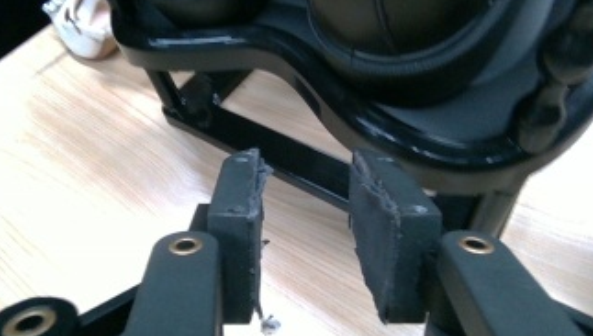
Prompt: Can you tell how far point (340, 302) is from the camera (centimetres)?
Response: about 23.3 cm

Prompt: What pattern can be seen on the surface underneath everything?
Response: It has a light wood-grain pattern with fine streaks.

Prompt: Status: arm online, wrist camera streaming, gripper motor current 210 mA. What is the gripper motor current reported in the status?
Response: 210 mA

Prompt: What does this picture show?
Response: A gripper with two dark, worn jaws is in front of a glossy black object with curved edges and a lower bar, on a pale wood-look surface.

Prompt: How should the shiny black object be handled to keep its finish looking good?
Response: Grip it gently and avoid scraping its glossy surface.

Prompt: Estimate the distance between the camera and point (425, 21). Report lengths in centimetres.
Response: about 14.3 cm

Prompt: How far is point (353, 296) from me, looking through this camera (centimetres)?
Response: about 23.4 cm

